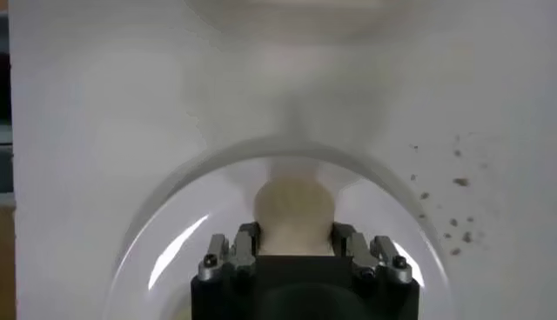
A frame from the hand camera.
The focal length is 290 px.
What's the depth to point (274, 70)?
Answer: 29.2 centimetres
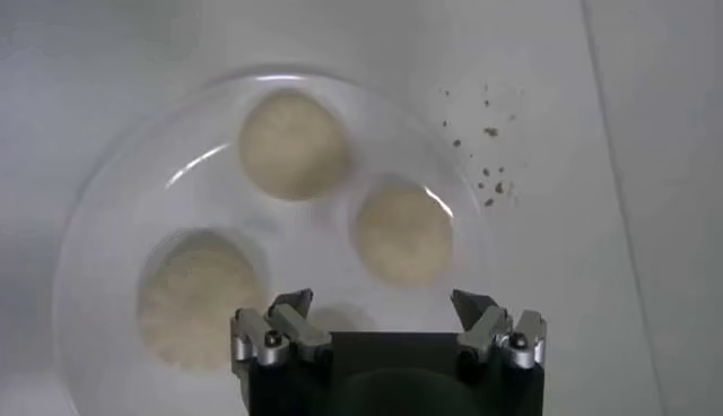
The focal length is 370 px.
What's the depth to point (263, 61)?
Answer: 30.9 centimetres
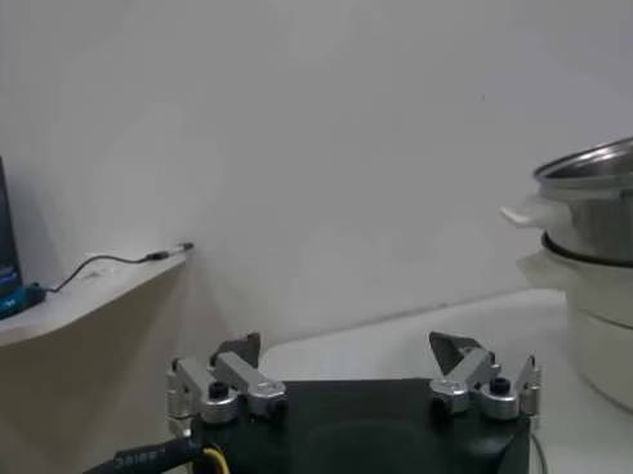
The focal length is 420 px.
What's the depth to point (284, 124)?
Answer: 71.3 centimetres
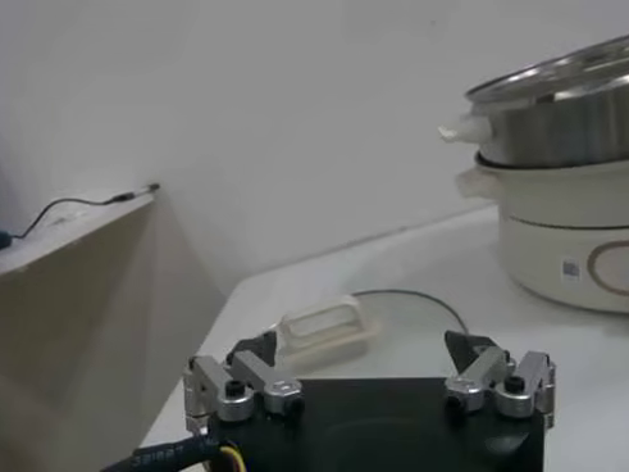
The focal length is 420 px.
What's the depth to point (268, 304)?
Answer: 65.8 centimetres
